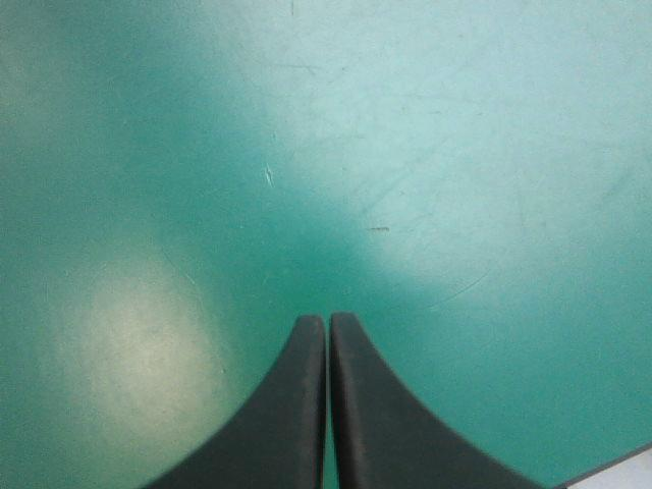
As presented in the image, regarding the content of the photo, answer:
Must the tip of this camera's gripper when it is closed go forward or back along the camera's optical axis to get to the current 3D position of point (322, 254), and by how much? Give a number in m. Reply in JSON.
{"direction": "forward", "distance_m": 0.095}

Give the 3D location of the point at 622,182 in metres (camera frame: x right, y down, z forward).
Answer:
(0.124, -0.015, 0.210)

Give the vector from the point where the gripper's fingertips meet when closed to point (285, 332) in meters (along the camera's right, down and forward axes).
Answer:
(-0.017, 0.017, 0.096)

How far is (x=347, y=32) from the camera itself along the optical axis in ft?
0.696

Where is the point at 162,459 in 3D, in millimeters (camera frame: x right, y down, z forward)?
(-68, 103, 218)

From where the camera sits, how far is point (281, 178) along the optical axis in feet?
0.705

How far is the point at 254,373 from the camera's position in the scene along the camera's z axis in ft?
0.711

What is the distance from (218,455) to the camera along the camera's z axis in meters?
0.065

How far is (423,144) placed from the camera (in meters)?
0.213

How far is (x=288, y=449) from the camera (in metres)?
0.066

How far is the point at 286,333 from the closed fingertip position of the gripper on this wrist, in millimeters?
99

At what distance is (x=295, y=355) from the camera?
9.5 centimetres

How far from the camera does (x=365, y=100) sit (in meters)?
0.213

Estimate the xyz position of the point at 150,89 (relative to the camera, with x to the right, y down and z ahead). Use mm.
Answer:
(-73, -56, 216)

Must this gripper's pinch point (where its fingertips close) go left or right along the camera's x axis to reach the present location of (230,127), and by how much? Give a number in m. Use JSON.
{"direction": "left", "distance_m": 0.041}

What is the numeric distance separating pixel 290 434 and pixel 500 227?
0.165m

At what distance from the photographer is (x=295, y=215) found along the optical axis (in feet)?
0.705

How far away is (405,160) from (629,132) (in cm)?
9.1

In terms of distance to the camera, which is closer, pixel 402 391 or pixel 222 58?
pixel 402 391

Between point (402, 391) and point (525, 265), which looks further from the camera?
point (525, 265)

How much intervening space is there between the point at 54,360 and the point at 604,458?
23.7 cm

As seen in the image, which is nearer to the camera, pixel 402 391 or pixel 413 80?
pixel 402 391

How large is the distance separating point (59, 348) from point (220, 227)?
8.7cm

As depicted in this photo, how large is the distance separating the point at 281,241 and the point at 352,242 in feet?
0.100

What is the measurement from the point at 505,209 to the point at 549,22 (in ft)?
0.257
